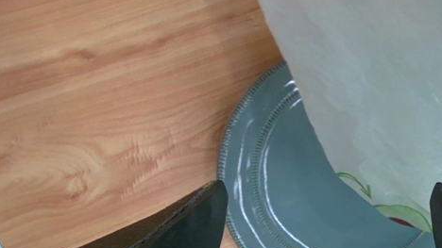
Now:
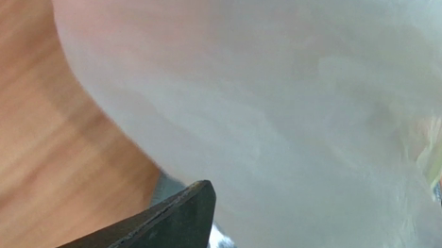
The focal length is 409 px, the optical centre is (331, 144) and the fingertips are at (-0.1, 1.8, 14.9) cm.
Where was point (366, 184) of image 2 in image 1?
[439, 113]
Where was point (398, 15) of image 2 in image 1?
out of view
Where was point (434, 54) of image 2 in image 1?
out of view
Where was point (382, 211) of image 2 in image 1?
out of view
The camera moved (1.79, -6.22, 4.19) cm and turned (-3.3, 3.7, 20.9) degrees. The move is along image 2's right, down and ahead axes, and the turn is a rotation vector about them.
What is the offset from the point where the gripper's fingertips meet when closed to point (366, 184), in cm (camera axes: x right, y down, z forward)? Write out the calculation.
Same point in image 1: (439, 113)
Lens distortion: small
Corrected for the turn = (439, 113) rotated by (3.3, -3.7, -20.9) degrees = (390, 59)
Shift in y = 59 - 184 = -125 px
Pixels from centre = 59 - 144 = -85 px
Depth = (focal length * move down - pixels from centre * move ahead) / shift = (409 * (-6.22) - (-85) * 4.19) / (-125) = (-2543.98 - (-356.15)) / (-125) = -2187.83 / (-125) = 17.5 cm
Right of the camera = (x - centre x) * depth / focal length = (366 - 331) * 17.5 / 409 = 1.5 cm
Down from the camera = (y - centre y) * depth / focal length = (184 - 144) * 17.5 / 409 = 1.7 cm
From the fingertips = (right, down, depth) - fingertips = (1.5, 1.7, 17.5) - (-0.1, 1.8, 14.9) = (1.6, -0.1, 2.6) cm
Between the fingers? no
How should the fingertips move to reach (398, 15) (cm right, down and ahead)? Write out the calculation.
Same point in image 1: out of view, so can't triangulate
Depth by eye: about 13.1 cm
Right of the camera = (x - centre x) * depth / focal length = (398 - 331) * 13.1 / 409 = 2.1 cm
Down from the camera = (y - centre y) * depth / focal length = (15 - 144) * 13.1 / 409 = -4.1 cm
From the fingertips = (right, down, depth) - fingertips = (2.1, -4.1, 13.1) - (-0.1, 1.8, 14.9) = (2.2, -5.9, -1.8) cm
Between the fingers? no
